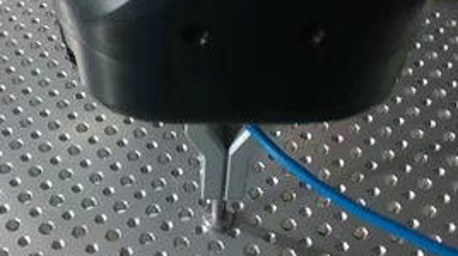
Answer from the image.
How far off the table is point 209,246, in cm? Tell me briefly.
Its height is 0.0cm.
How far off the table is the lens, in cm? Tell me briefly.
It's 26.4cm up.
